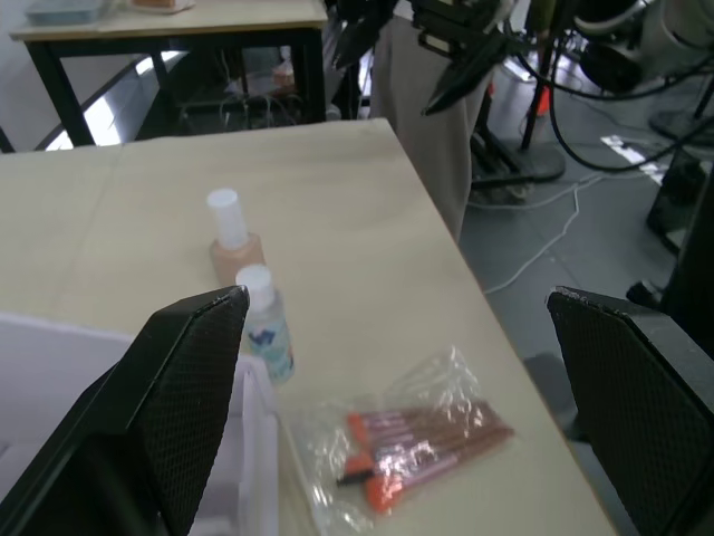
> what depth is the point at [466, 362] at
About 35cm.
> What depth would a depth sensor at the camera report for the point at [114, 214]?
About 52cm.
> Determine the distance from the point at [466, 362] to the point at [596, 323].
About 28cm.
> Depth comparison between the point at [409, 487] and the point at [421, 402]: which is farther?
The point at [421, 402].
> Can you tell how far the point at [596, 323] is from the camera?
About 8cm.
